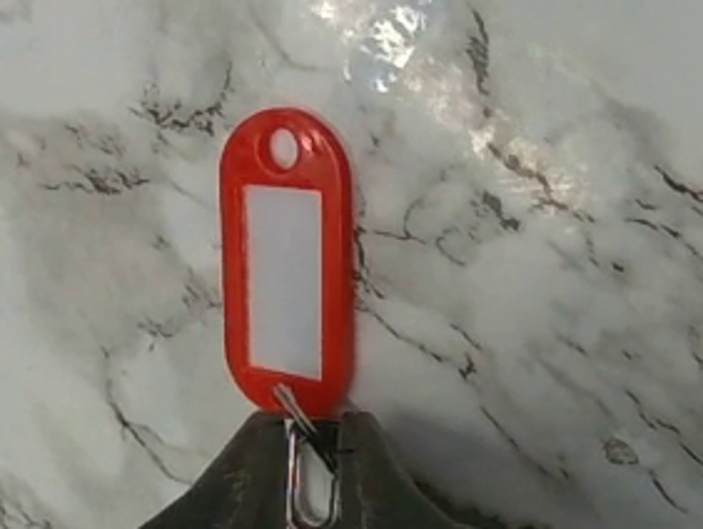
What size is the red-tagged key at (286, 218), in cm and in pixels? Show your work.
True size ≈ 4.3 cm
Edge pixels: (286, 108), (286, 383)
Size in the image = 383 - 108 = 275 px
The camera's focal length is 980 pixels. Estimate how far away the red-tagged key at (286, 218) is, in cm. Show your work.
Depth = focal length · true size / size in the image = 980 · 4.3 / 275 = 15.3 cm
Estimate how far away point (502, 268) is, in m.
0.14
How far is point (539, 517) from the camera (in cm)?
14.4
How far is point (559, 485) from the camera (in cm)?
14.1
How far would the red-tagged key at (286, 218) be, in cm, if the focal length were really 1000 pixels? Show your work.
Depth = focal length · true size / size in the image = 1000 · 4.3 / 275 = 15.6 cm
